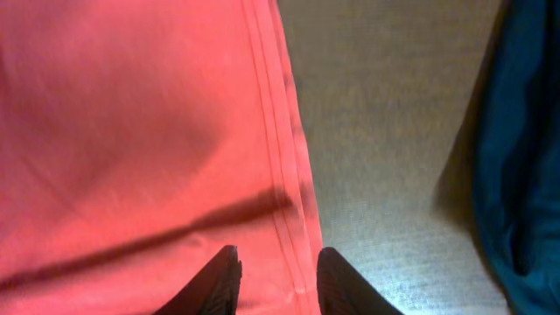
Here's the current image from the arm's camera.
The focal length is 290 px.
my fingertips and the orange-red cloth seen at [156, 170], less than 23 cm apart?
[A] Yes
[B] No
[A]

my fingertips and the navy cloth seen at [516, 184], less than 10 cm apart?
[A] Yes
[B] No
[B]

